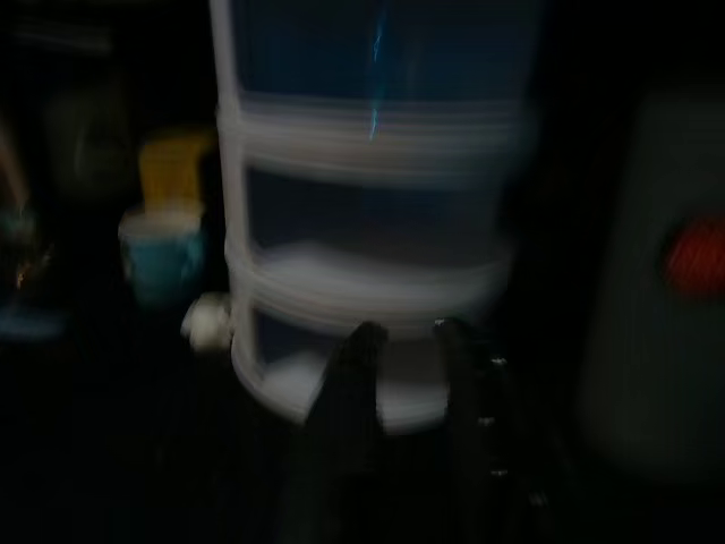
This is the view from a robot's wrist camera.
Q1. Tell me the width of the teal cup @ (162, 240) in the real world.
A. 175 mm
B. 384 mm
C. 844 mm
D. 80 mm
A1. D

